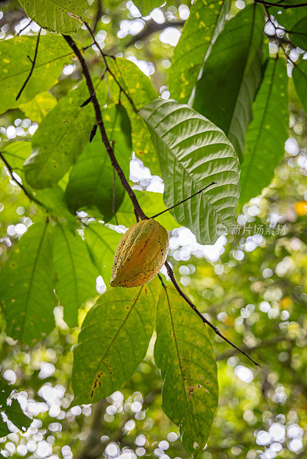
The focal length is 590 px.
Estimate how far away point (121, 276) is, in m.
0.913
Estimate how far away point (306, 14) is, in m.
1.114
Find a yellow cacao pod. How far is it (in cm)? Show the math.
Pixel: (139, 254)
Endpoints: (119, 286), (159, 223)
Apparent span = sqrt((159 - 119)^2 + (286 - 223)^2) = 75 px
True span ≈ 11.5 cm
Distance from the camera = focal length * true span / apparent span = 590 * 11.5 / 75 = 90.5 cm
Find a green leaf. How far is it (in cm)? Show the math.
Pixel: (185, 370)
Endpoints: (172, 287), (199, 450)
Apparent span = sqrt((199 - 172)^2 + (450 - 287)^2) = 165 px
True span ≈ 29.0 cm
Distance from the camera = focal length * true span / apparent span = 590 * 29.0 / 165 = 103.7 cm
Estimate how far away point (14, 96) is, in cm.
116.4
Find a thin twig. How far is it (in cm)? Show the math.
Pixel: (127, 186)
Endpoints: (65, 35), (258, 365)
Apparent span = sqrt((258 - 65)^2 + (365 - 35)^2) = 382 px
True span ≈ 66.3 cm
Distance from the camera = focal length * true span / apparent span = 590 * 66.3 / 382 = 102.4 cm
